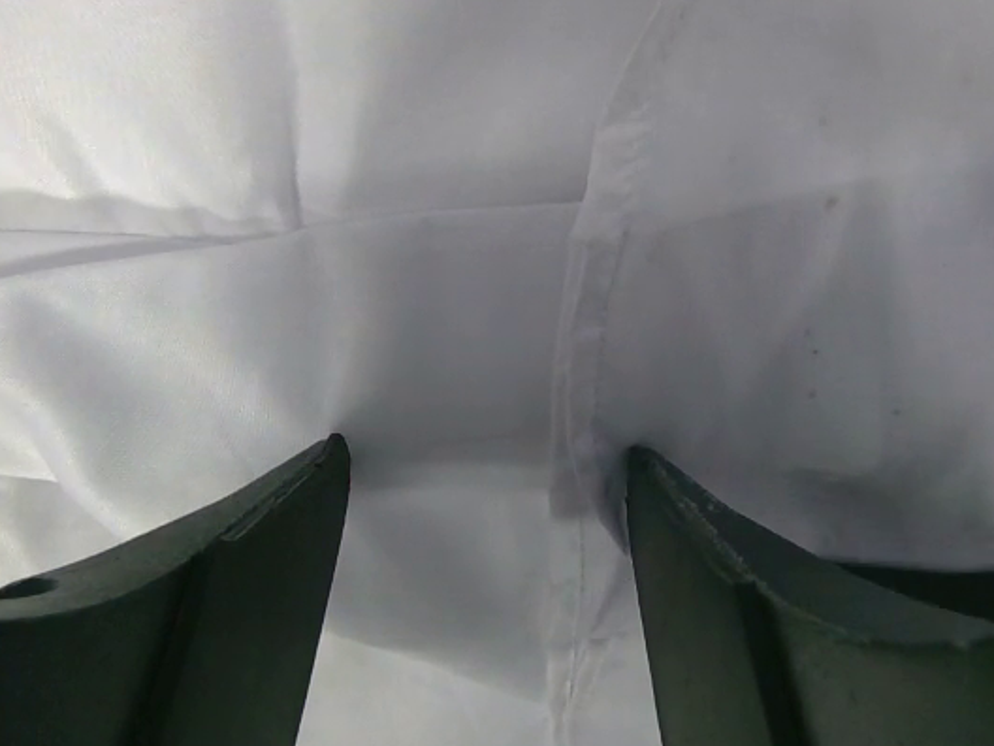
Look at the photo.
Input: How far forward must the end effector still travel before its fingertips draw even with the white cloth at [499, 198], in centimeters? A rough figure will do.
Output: Roughly 3 centimeters ahead of the tips.
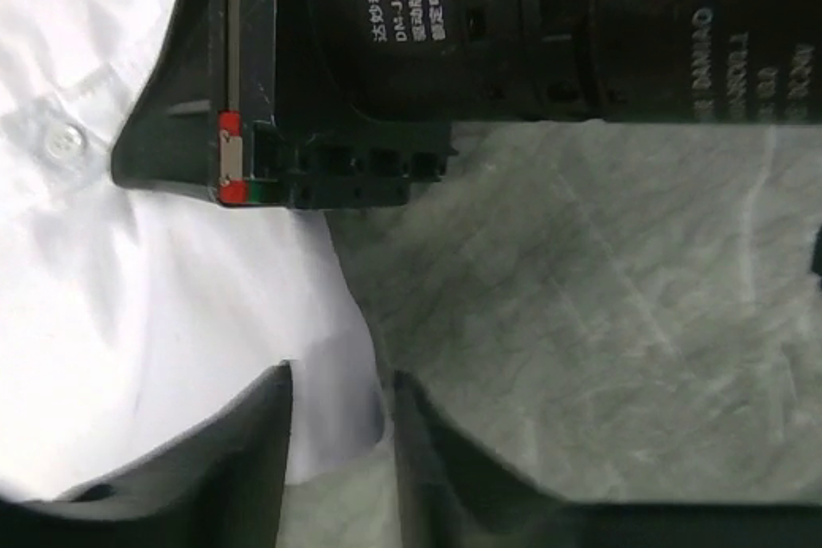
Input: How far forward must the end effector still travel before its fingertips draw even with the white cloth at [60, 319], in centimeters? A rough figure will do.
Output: Roughly 5 centimeters ahead of the tips.
